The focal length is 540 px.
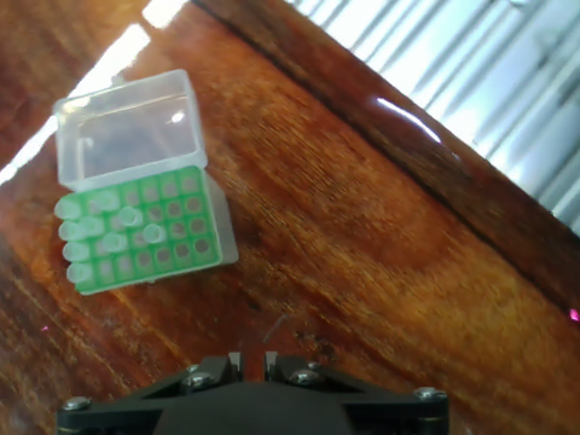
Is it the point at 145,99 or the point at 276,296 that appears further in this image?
the point at 276,296

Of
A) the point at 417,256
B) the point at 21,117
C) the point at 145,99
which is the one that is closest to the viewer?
the point at 145,99

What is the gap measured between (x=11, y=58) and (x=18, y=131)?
85 millimetres

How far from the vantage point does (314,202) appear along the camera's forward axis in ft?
1.896

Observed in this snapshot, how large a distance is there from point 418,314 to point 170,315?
0.843 ft

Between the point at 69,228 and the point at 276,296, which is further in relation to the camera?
the point at 276,296

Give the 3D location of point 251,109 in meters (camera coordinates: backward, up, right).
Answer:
(-0.591, 0.118, -0.041)

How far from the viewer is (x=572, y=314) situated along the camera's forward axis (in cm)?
55.2

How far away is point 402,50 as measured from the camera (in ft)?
1.931

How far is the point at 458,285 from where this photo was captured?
56.1 centimetres

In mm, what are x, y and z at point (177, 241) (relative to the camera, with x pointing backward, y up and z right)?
(-446, -19, -93)

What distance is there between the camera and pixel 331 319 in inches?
22.27

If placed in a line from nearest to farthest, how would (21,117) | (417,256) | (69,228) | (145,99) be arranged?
1. (69,228)
2. (145,99)
3. (417,256)
4. (21,117)

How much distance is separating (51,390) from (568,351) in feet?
1.736

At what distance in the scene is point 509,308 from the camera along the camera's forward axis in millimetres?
556

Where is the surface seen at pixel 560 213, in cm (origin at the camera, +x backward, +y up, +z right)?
(-56.3, 0.4, 27.0)

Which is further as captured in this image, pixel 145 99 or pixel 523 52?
pixel 523 52

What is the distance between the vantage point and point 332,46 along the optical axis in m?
0.591

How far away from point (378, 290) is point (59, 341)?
34.5cm

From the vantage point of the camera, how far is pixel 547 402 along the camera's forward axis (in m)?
0.545

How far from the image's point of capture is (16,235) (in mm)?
594

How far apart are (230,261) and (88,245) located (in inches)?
5.69

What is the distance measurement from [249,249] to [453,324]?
0.721ft
